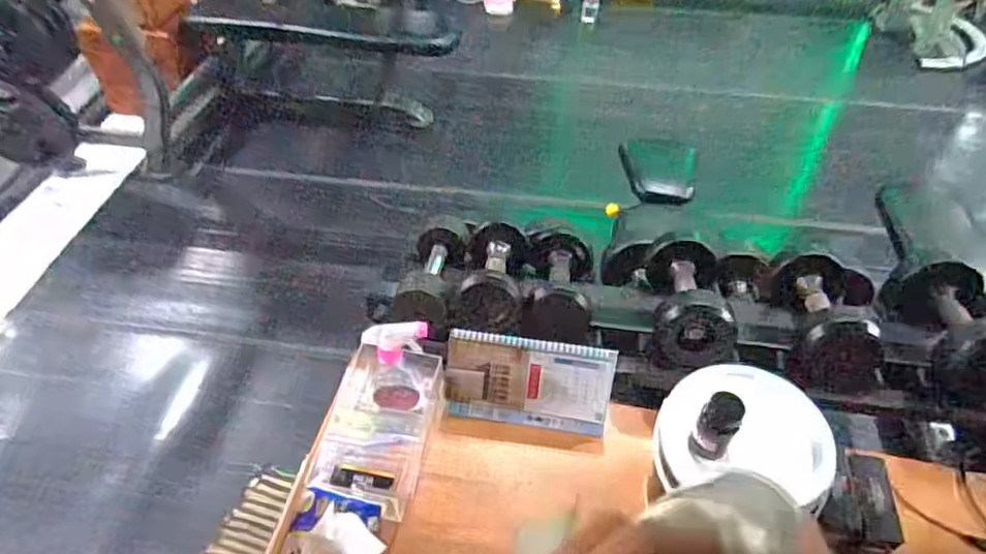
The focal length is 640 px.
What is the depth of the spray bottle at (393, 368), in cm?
93.3
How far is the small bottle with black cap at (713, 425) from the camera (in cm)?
72.5
